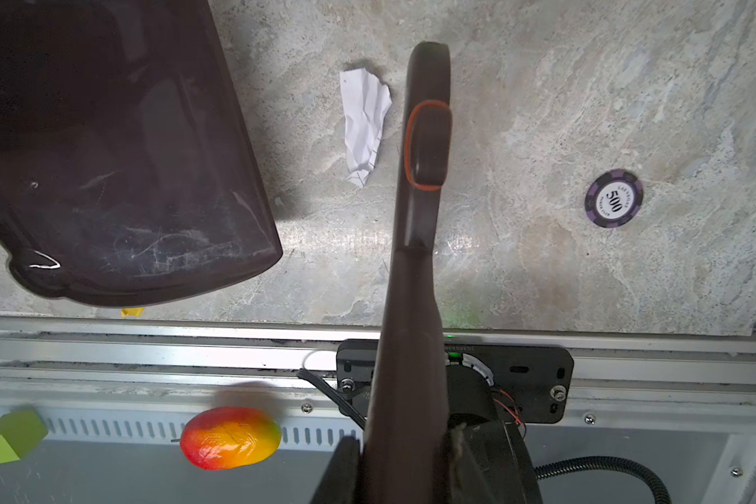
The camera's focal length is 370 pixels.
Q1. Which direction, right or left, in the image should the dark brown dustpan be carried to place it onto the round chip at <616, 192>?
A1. Right.

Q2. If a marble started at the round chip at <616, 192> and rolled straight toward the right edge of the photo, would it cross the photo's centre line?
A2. No.

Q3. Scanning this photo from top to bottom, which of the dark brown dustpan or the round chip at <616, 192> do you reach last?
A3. The round chip.

